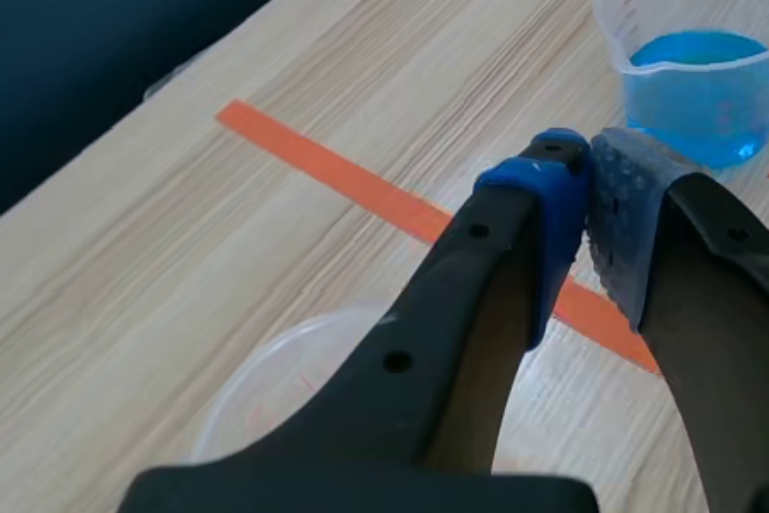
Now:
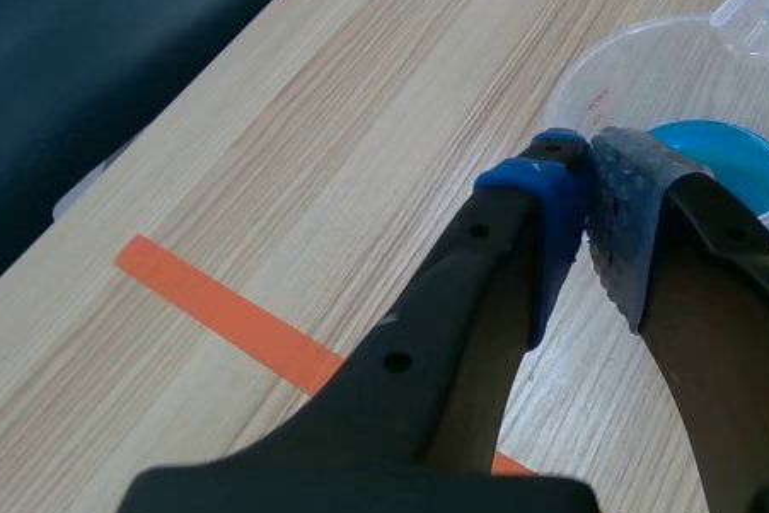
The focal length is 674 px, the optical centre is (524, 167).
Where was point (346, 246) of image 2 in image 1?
[413, 115]
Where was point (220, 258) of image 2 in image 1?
[307, 118]
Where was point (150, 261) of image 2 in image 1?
[246, 119]
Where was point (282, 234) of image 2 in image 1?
[359, 104]
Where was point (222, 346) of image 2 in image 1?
[307, 180]
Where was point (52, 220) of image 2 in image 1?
[145, 100]
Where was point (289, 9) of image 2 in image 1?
out of view
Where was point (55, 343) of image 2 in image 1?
[165, 172]
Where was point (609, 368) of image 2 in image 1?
hidden
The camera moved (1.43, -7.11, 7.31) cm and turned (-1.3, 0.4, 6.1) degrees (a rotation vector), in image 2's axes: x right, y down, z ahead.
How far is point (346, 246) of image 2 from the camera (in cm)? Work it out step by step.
Same point in image 1: (413, 115)
Lens distortion: small
Corrected for the turn = (413, 115) rotated by (1.3, -0.4, -6.1) degrees = (402, 112)
Parallax in y = 112 - 246 = -134 px
Pixels from centre = 112 - 167 = -55 px
Depth = (focal length * move down - pixels from centre * move ahead) / parallax = (674 * (-7.11) - (-55) * 7.31) / (-134) = (-4792.14 - (-402.05)) / (-134) = -4390.09 / (-134) = 32.8 cm
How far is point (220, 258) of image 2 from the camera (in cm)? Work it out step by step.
Same point in image 1: (307, 118)
Lens distortion: small
Corrected for the turn = (307, 118) rotated by (1.3, -0.4, -6.1) degrees = (297, 126)
Parallax in y = 126 - 258 = -132 px
Pixels from centre = 126 - 167 = -41 px
Depth = (focal length * move down - pixels from centre * move ahead) / parallax = (674 * (-7.11) - (-41) * 7.31) / (-132) = (-4792.14 - (-299.71)) / (-132) = -4492.43 / (-132) = 34.0 cm
